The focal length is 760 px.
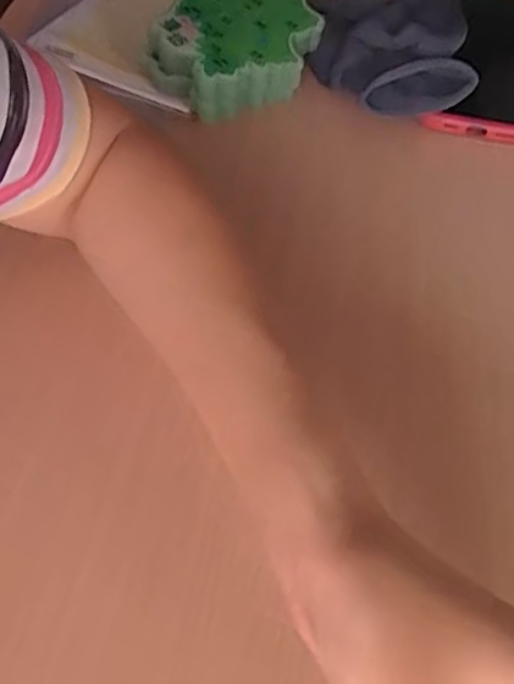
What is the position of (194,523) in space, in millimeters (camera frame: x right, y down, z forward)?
(-23, 67, 287)

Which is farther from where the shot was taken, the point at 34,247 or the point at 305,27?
the point at 305,27

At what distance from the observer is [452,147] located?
449 mm

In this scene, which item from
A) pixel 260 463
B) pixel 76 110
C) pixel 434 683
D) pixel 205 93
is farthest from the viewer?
pixel 205 93

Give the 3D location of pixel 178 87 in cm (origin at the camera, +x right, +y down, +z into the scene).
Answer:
(-4.9, -15.9, 46.4)

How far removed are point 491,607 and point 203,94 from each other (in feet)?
1.091

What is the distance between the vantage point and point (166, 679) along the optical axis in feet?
0.912

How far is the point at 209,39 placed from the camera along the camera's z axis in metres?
0.451

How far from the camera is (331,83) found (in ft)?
1.578

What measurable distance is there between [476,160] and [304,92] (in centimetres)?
11.9

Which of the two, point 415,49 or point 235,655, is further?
point 415,49

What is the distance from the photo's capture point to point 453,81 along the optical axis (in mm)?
439

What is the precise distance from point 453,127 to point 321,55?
0.104 metres

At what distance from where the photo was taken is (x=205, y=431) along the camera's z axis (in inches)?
11.55

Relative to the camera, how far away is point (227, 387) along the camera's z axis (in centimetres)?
28.8

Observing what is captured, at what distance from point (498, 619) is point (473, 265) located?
0.876 feet

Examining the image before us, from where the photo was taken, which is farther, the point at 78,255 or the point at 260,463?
the point at 78,255

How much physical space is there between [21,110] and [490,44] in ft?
1.419

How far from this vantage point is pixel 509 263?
16.96 inches

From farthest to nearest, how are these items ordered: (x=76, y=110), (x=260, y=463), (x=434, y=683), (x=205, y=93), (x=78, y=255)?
(x=205, y=93), (x=78, y=255), (x=76, y=110), (x=260, y=463), (x=434, y=683)

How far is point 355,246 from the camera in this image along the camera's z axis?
44.6 centimetres

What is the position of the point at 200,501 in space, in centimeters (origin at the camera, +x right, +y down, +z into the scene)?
(-2.1, 5.9, 28.7)

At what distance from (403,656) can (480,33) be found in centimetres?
51.6
